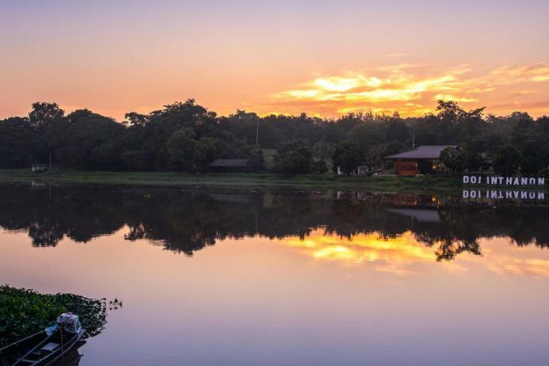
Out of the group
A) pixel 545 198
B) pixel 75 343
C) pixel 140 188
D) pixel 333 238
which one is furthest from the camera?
pixel 140 188

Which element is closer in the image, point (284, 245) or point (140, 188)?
point (284, 245)

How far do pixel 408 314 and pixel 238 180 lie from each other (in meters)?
63.6

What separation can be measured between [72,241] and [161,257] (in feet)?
21.6

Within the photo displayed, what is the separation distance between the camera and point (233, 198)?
55711mm

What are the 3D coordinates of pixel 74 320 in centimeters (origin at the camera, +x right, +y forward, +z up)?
(-443, 1278, -305)

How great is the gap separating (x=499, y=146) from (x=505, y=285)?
53.5 meters

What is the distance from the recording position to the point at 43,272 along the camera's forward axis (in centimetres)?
2107

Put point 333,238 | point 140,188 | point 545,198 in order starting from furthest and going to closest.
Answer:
point 140,188 > point 545,198 > point 333,238

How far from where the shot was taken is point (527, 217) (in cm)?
4076

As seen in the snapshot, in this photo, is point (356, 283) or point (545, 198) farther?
point (545, 198)

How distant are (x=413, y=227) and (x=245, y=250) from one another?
13.7 m

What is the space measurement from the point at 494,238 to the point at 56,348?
25171 millimetres

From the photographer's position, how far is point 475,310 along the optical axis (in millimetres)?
17093

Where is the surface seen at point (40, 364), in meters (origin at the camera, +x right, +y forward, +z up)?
(-4.51, 11.02, -3.49)

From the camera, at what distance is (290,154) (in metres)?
77.7

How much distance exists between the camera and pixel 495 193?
6190 cm

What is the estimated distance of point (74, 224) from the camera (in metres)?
35.5

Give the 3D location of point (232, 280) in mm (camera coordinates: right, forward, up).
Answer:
(-1483, 20450, -3391)

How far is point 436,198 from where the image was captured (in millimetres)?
57136

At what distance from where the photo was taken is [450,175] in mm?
69746

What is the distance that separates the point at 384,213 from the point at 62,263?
26802 millimetres
